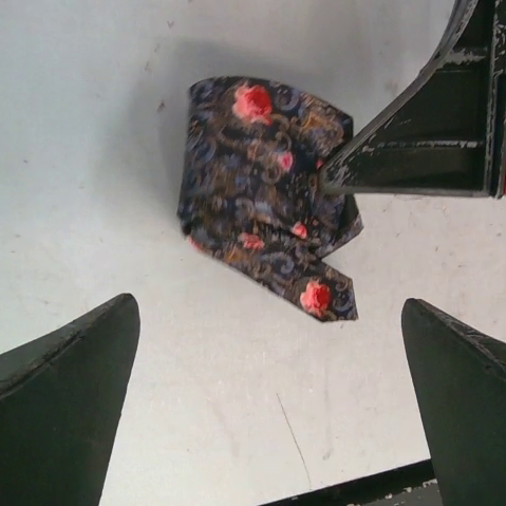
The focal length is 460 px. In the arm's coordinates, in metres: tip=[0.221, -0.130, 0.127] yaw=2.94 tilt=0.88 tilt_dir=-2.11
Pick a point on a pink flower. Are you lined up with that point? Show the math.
Pink flower: pixel (250, 108)
Where the gripper would land if lowered vertically: (193, 271)
Offset right in the image ≈ 0.019 m
Offset up in the image ≈ 0.081 m
Image right, in the arm's axes = (cos(yaw), sin(yaw)) = (cos(2.94), sin(2.94)) = (-0.980, 0.200)
Image up, in the arm's axes = (-sin(yaw), cos(yaw)) = (-0.200, -0.980)
Move = offset right × image right + offset up × image up = 0.019 × (-0.980, 0.200) + 0.081 × (-0.200, -0.980) = (-0.035, -0.076) m
Goal = tip + move = (0.221, -0.130) + (-0.035, -0.076) = (0.186, -0.206) m
Length of the move = √((-0.035)² + (-0.076)²) = 0.084 m
Lined up (within 0.02 m)? 0.084 ≥ 0.02, so no
